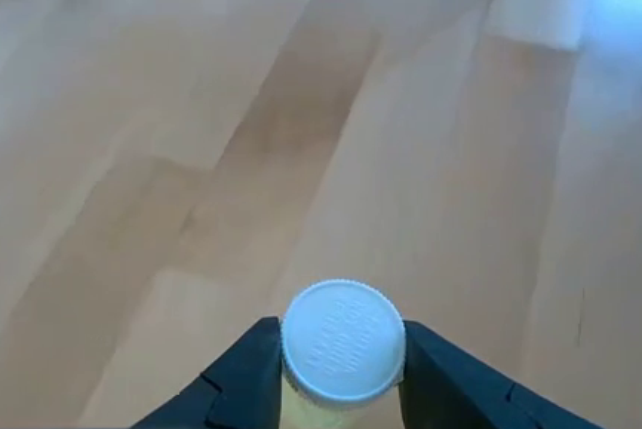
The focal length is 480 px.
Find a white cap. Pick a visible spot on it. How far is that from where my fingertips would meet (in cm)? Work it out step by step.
Where the fingertips would meet: pixel (346, 347), depth ≈ 11.0 cm
White cap: pixel (295, 364), depth ≈ 9.6 cm
Ahead = object depth − fingertip depth = 9.6 − 11.0 = -1.4 cm
Right of the fingertips ≈ -1.1 cm
Down from the fingertips ≈ 0.1 cm
Distance = √(ahead² + right² + down²) = √((-1.4)² + (-1.1)² + 0.1²) = 1.8 cm
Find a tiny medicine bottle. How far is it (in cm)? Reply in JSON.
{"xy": [343, 340], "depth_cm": 9.9}
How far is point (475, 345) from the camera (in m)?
0.172
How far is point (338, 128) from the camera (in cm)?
22.3
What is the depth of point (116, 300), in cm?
19.1
